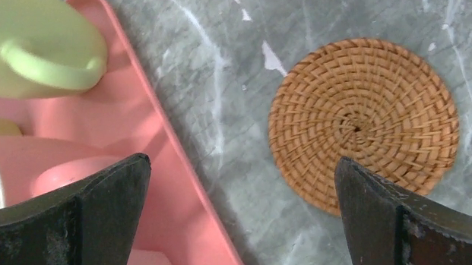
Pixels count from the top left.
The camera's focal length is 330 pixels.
### Say left or right: where is the gripper relative to the pink tray near column 112, row 118 in the picture?
Right

### Based on the image, should the gripper go right or left to steer clear of the woven coaster near column 362, row 108?
Left

### Does the pale green cup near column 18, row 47 have to shift right or left so it's in the horizontal middle of the photo?
Right

### To reach the pink tray near column 112, row 118, which is stationary, would the pale green cup move closer to the camera or farther from the camera?
Farther

